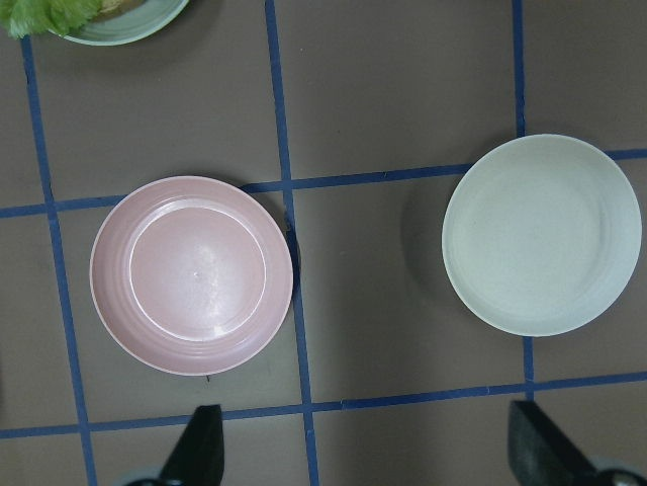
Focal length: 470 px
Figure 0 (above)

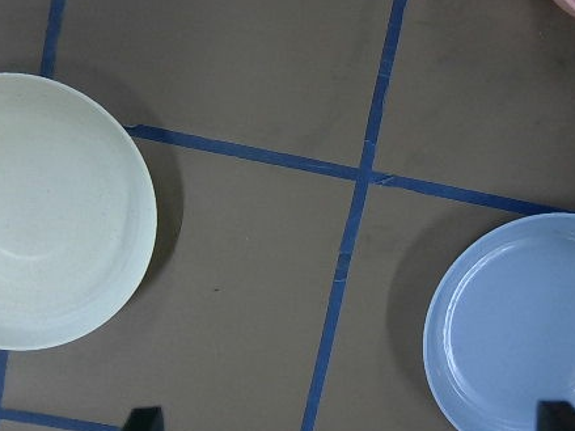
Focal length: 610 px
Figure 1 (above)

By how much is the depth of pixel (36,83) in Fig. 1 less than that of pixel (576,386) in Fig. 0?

8.6 cm

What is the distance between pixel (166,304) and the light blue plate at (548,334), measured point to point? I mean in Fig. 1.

30.7 cm

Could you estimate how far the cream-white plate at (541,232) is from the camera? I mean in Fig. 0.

48.5 cm

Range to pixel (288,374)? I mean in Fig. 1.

49.2 cm

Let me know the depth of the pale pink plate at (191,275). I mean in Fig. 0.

49.0 cm

